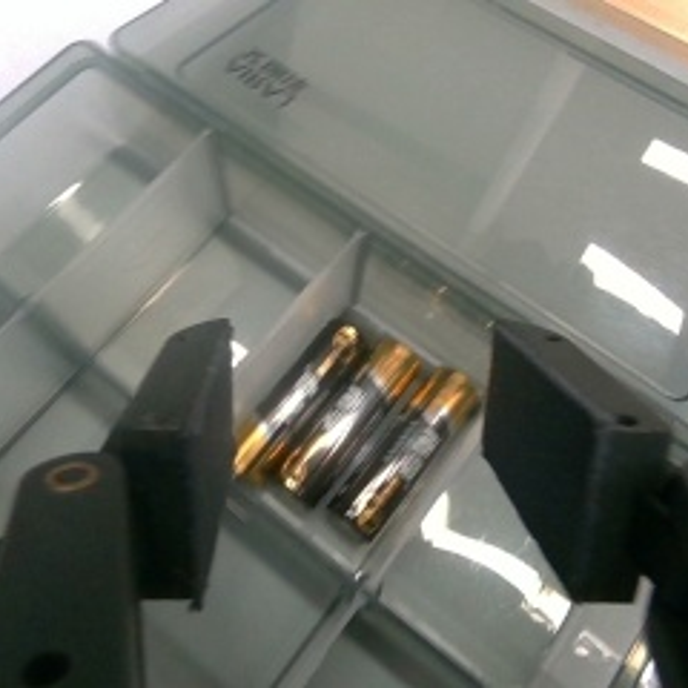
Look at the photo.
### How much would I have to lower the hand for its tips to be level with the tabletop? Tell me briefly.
I'd estimate 6 centimeters.

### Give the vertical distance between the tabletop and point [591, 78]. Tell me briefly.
It's 0 centimeters up.

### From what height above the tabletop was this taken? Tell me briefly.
The camera is at 17 centimeters.

